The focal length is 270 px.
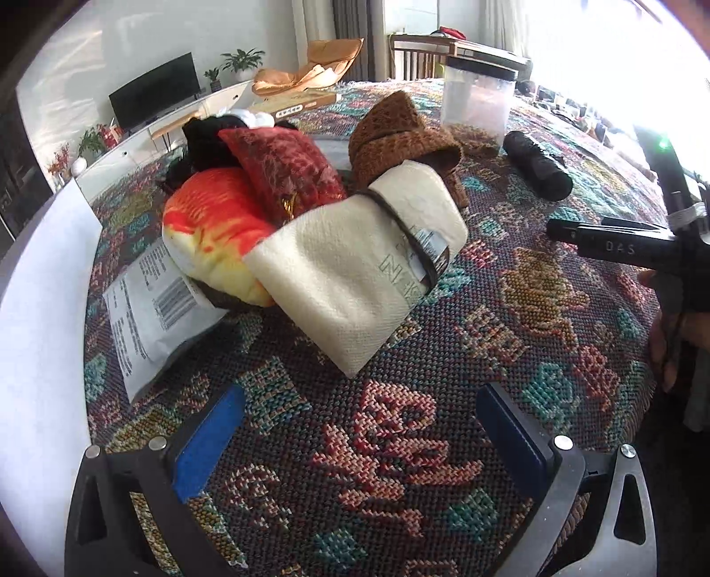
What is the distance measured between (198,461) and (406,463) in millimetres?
88

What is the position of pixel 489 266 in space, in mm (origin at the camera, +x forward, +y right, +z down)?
(173, 89, -28)

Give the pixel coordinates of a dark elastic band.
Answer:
(404, 225)

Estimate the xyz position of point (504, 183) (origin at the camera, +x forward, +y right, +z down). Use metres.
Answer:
(0.237, 0.150, -0.128)

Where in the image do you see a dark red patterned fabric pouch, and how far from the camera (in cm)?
(284, 169), 15.0 cm

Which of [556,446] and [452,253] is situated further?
[452,253]

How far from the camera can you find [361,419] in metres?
0.123

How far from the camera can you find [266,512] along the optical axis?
0.097m

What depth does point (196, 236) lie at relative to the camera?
14.4 cm

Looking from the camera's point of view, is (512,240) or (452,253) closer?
(452,253)

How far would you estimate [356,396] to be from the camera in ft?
0.426

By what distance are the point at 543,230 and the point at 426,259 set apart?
149mm

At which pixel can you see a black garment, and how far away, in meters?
[209,142], 0.175 meters

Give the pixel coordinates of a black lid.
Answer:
[481, 68]

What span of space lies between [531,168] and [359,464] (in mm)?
309

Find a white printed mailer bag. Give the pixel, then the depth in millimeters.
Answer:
(151, 315), 133 millimeters

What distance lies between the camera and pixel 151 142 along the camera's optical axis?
1.629 m

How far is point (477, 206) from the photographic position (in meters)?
0.213

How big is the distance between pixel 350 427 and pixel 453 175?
7.75 inches

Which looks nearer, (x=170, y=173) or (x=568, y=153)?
(x=170, y=173)

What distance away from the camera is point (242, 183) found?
170 mm

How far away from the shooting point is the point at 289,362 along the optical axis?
5.57 inches
